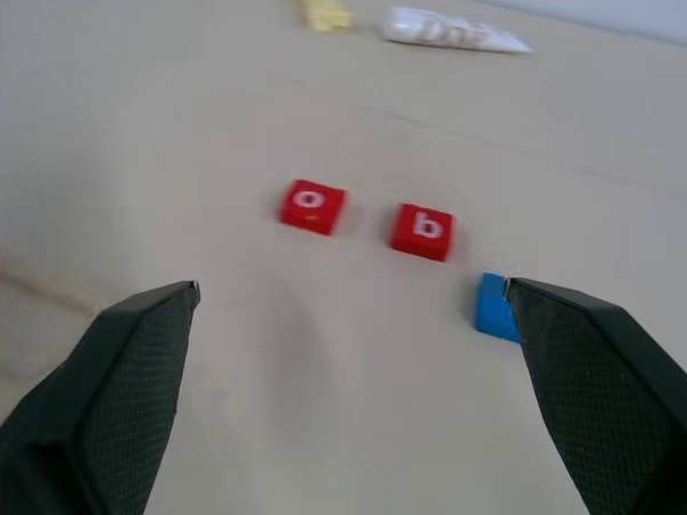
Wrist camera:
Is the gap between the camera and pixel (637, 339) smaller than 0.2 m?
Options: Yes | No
Yes

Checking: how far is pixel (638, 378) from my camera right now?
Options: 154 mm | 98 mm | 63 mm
63 mm

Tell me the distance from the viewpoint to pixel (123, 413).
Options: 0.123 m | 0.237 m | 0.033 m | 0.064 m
0.064 m

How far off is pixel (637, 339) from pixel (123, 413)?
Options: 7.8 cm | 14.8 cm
7.8 cm

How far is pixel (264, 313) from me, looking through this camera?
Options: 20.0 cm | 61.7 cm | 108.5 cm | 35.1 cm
20.0 cm

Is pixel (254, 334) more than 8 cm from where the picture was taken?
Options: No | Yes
Yes

